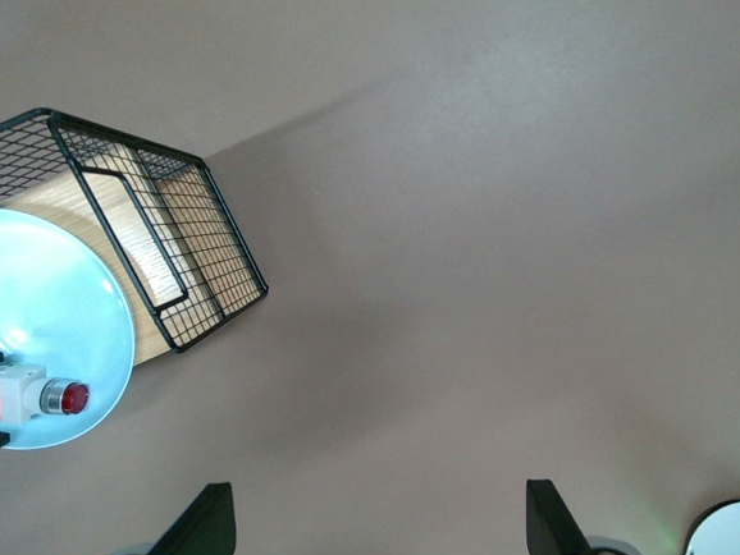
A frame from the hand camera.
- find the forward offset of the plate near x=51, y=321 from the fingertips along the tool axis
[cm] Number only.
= 22.0
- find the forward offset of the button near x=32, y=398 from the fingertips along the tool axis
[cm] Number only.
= 20.7
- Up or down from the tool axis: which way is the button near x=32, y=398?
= down
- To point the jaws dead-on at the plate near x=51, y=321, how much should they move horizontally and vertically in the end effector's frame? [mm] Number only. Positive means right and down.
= [-265, -25]
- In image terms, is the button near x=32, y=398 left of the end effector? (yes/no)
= yes
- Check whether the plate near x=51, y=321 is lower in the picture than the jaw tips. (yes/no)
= no
